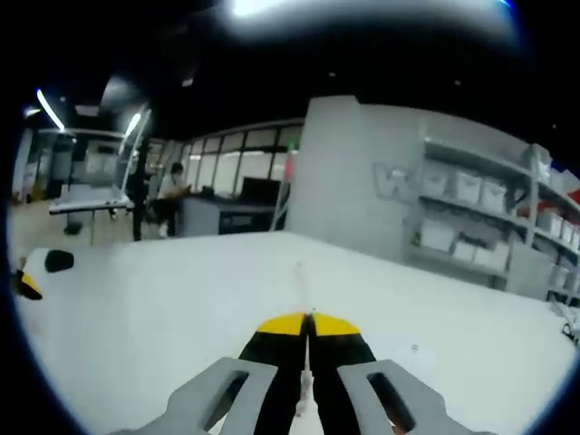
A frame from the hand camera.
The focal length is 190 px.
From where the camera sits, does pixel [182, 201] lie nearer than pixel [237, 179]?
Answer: Yes.
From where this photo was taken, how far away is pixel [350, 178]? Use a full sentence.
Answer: The z-distance from the camera to pixel [350, 178] is 2.44 m.
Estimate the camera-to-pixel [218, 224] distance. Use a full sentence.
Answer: Along the camera's viewing axis, pixel [218, 224] is 1.98 m out.
